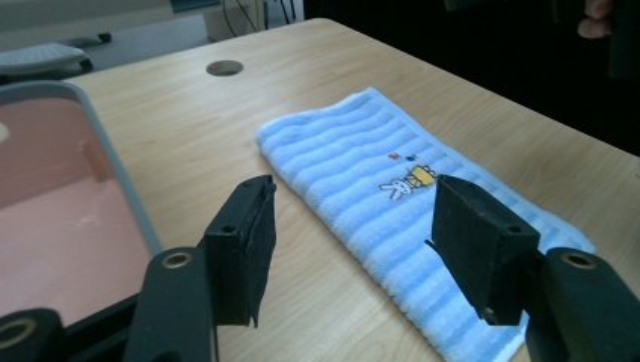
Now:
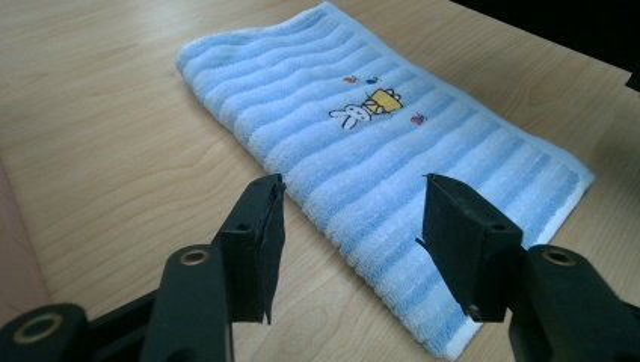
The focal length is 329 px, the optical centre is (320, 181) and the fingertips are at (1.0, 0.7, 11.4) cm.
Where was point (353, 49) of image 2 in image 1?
[395, 129]
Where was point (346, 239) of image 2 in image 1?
[399, 290]
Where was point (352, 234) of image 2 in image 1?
[404, 287]
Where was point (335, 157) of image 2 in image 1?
[387, 224]
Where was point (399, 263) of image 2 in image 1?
[441, 311]
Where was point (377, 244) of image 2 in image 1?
[423, 295]
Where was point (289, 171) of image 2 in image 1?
[353, 234]
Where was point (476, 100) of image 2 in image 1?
[496, 177]
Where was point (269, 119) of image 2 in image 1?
[334, 191]
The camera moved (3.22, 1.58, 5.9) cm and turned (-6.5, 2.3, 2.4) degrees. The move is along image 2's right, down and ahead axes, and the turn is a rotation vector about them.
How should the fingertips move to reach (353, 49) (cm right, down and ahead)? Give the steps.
In image 1: (395, 129)
Lens distortion: small
Corrected for the turn = (395, 129) rotated by (6.5, -2.3, -2.4) degrees = (380, 88)
Shift in y = 88 − 49 = 39 px
Pixels from centre = 88 − 181 = -93 px
Depth = (focal length × move down − pixels from centre × move ahead) / shift = (329 × 1.58 − (-93) × 5.9) / 39 = (519.82 − (-548.7)) / 39 = 1068.52 / 39 = 27.4 cm
Right of the camera = (x − centre x) × depth / focal length = (353 − 320) × 27.4 / 329 = 2.7 cm
Down from the camera = (y − centre y) × depth / focal length = (49 − 181) × 27.4 / 329 = -11.0 cm
From the fingertips = (right, down, depth) − fingertips = (2.7, -11.0, 27.4) − (1.0, 0.7, 11.4) = (1.7, -11.7, 16.0) cm
Between the fingers? no
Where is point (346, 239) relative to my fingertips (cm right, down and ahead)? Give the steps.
In image 1: (399, 290)
Lens distortion: small
Corrected for the turn = (399, 290) rotated by (6.5, -2.3, -2.4) degrees = (387, 246)
Shift in x = 387 − 346 = 41 px
Pixels from centre = 387 − 320 = 67 px
Depth = (focal length × move right − pixels from centre × move ahead) / shift = (329 × 3.22 − 67 × 5.9) / 41 = (1059.38 − 395.3) / 41 = 664.08 / 41 = 16.2 cm
Right of the camera = (x − centre x) × depth / focal length = (346 − 320) × 16.2 / 329 = 1.3 cm
Down from the camera = (y − centre y) × depth / focal length = (239 − 181) × 16.2 / 329 = 2.9 cm
From the fingertips = (right, down, depth) − fingertips = (1.3, 2.9, 16.2) − (1.0, 0.7, 11.4) = (0.3, 2.2, 4.8) cm
Between the fingers? no
